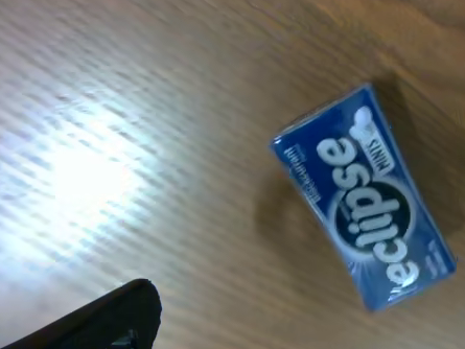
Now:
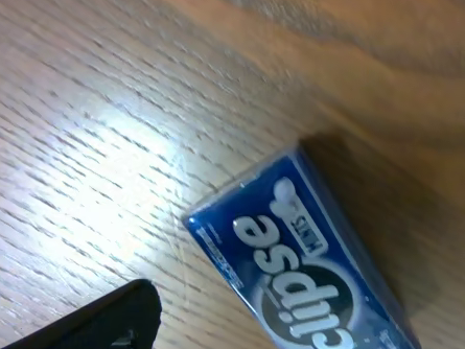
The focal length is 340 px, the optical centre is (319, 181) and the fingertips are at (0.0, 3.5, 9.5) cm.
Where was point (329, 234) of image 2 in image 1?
[394, 156]
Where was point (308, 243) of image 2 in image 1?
[378, 163]
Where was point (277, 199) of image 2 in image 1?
[356, 124]
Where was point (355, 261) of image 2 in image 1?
[412, 181]
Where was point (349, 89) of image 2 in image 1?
[403, 40]
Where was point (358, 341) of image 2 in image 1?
[411, 249]
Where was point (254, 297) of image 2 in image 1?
[329, 210]
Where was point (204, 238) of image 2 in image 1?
[290, 157]
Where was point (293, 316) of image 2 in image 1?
[359, 227]
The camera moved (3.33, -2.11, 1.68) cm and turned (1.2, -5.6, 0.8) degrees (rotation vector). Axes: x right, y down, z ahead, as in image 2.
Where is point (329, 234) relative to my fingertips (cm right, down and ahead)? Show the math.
Match in image 1: (394, 156)
Lens distortion: small
With the camera's turn undone = (394, 156) rotated by (-1.2, 5.6, -0.8) degrees = (429, 161)
Parallax in x = 429 − 329 = 100 px
Pixels from centre = 429 − 319 = 110 px
Depth = (focal length × move right − pixels from centre × move ahead) ÷ parallax = (340 × 3.33 − 110 × 1.68) ÷ 100 = (1132.2 − 184.8) ÷ 100 = 947.4 ÷ 100 = 9.5 cm
Right of the camera = (x − centre x) × depth ÷ focal length = (329 − 319) × 9.5 ÷ 340 = 0.3 cm
Down from the camera = (y − centre y) × depth ÷ focal length = (234 − 181) × 9.5 ÷ 340 = 1.5 cm
From the fingertips = (right, down, depth) − fingertips = (0.3, 1.5, 9.5) − (0.0, 3.5, 9.5) = (0.3, -2.0, 0.0) cm
Is that point where the fingertips would close? no
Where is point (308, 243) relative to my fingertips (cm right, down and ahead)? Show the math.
Match in image 1: (378, 163)
Lens distortion: small
With the camera's turn undone = (378, 163) rotated by (-1.2, 5.6, -0.8) degrees = (413, 169)
Parallax in x = 413 − 308 = 105 px
Pixels from centre = 413 − 319 = 94 px
Depth = (focal length × move right − pixels from centre × move ahead) ÷ parallax = (340 × 3.33 − 94 × 1.68) ÷ 105 = (1132.2 − 157.92) ÷ 105 = 974.28 ÷ 105 = 9.3 cm
Right of the camera = (x − centre x) × depth ÷ focal length = (308 − 319) × 9.3 ÷ 340 = -0.3 cm
Down from the camera = (y − centre y) × depth ÷ focal length = (243 − 181) × 9.3 ÷ 340 = 1.7 cm
From the fingertips = (right, down, depth) − fingertips = (-0.3, 1.7, 9.3) − (0.0, 3.5, 9.5) = (-0.3, -1.8, -0.2) cm
Is that point where the fingertips would close? maybe
